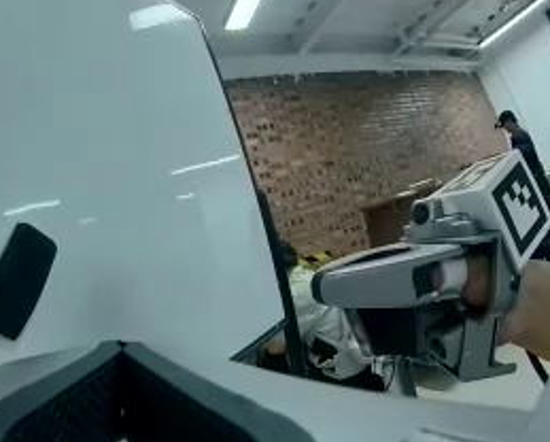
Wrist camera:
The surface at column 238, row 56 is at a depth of 127.2 inches.
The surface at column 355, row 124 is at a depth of 143.3 inches.
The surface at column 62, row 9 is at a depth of 16.2 inches.
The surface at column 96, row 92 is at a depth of 17.3 inches.
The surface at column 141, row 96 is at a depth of 21.5 inches.
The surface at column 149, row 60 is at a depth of 24.1 inches.
